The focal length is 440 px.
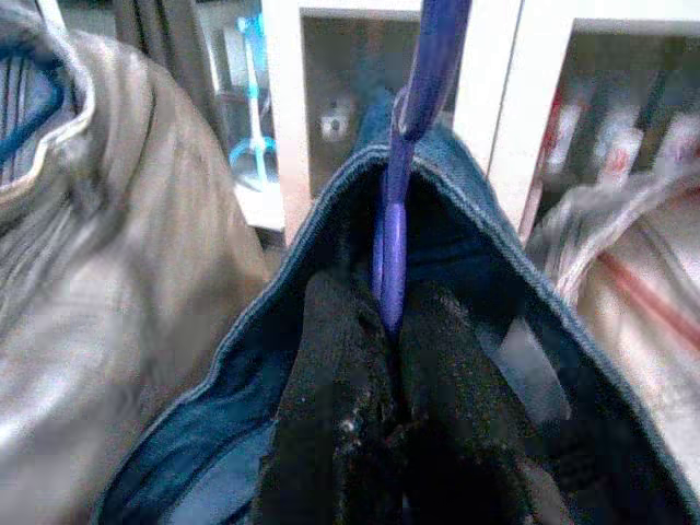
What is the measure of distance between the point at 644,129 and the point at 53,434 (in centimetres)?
78.6

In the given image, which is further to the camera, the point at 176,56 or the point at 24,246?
the point at 176,56

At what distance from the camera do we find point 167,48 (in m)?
1.027

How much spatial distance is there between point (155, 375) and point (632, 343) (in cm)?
26.2

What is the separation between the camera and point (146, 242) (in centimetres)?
28.1

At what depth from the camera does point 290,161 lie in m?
0.796

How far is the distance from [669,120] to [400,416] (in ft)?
2.534

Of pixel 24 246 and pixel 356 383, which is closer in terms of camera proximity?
pixel 356 383

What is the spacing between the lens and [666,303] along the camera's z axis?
8.01 inches

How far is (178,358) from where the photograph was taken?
0.984 feet

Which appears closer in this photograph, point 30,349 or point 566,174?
point 30,349

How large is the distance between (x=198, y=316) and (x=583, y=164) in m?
0.646

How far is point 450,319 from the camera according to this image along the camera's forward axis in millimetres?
73

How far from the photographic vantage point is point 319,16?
2.133 ft

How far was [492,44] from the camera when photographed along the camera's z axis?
1.898 ft

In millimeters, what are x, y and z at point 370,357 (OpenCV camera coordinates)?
(3, 14, 65)

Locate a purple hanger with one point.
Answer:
[395, 165]

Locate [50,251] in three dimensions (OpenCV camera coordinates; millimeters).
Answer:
(-138, -4, 206)
